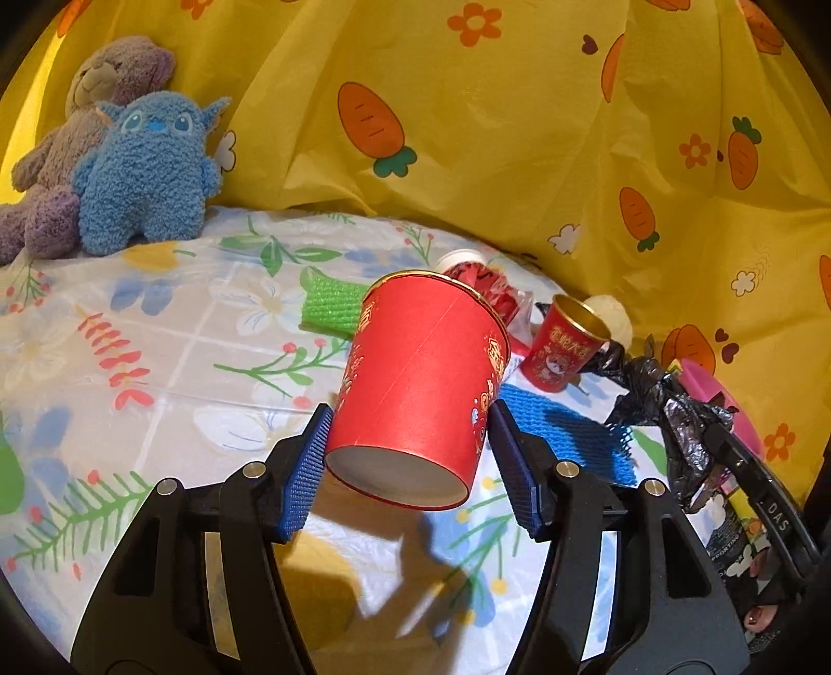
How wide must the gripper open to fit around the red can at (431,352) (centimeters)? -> Approximately 5.3 cm
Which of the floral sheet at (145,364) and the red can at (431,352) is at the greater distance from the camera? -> The floral sheet
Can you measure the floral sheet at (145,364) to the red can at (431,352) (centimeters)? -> Approximately 20.4 cm
